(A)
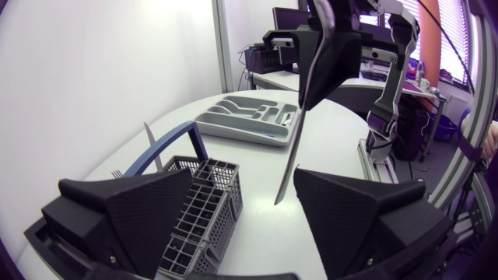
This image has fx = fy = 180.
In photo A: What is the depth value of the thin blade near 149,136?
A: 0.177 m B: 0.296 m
B: 0.296 m
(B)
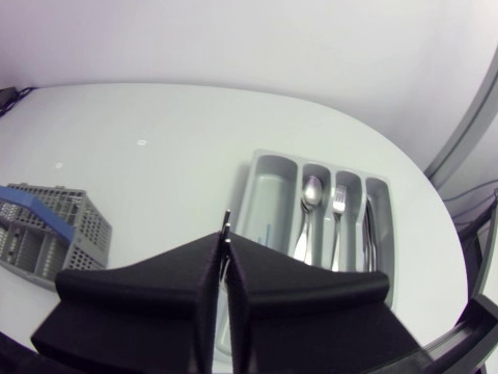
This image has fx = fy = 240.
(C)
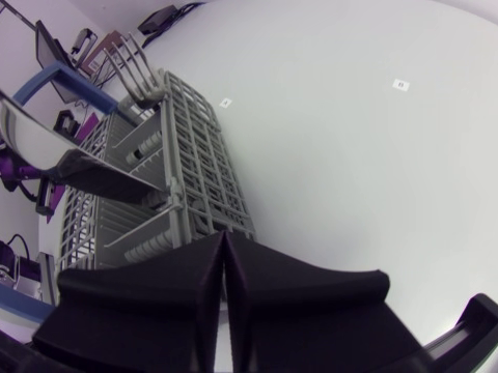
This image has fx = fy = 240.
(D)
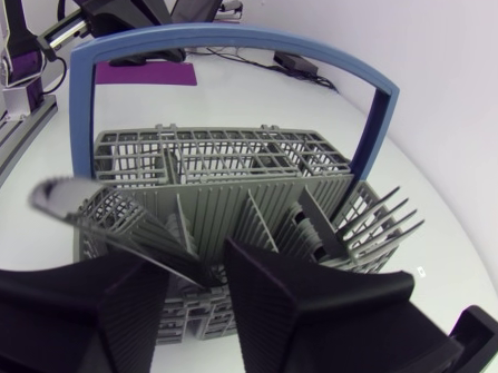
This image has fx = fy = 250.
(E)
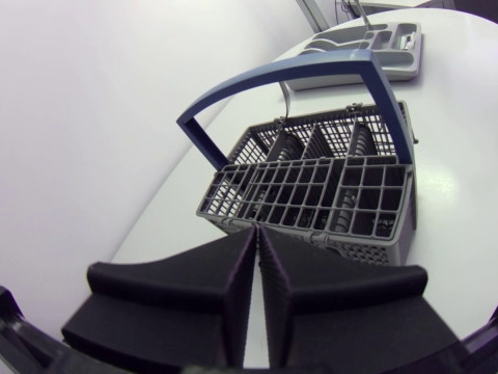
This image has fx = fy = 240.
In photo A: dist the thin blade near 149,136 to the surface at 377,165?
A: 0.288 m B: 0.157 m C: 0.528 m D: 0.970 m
C: 0.528 m
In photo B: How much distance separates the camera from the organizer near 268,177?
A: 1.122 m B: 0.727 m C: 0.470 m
C: 0.470 m
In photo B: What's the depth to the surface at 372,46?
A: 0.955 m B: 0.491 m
B: 0.491 m
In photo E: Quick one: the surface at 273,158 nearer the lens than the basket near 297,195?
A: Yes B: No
B: No
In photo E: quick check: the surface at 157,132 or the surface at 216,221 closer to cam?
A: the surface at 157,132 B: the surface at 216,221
B: the surface at 216,221
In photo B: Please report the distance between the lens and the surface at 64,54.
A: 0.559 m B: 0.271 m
A: 0.559 m
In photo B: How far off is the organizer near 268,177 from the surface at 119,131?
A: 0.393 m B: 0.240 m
A: 0.393 m
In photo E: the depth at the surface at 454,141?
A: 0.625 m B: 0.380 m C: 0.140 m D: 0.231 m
D: 0.231 m
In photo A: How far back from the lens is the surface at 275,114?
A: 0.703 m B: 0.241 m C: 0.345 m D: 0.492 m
A: 0.703 m
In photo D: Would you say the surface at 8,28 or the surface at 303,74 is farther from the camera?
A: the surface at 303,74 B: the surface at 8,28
A: the surface at 303,74
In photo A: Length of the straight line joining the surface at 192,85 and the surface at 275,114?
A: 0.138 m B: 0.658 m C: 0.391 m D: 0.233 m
B: 0.658 m
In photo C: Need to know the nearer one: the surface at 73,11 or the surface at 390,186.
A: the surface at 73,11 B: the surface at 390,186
B: the surface at 390,186
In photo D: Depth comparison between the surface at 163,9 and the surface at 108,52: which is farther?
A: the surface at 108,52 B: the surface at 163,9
B: the surface at 163,9
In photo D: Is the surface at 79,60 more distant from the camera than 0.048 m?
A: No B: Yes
B: Yes
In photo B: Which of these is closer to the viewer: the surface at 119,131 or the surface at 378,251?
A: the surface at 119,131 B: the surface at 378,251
B: the surface at 378,251
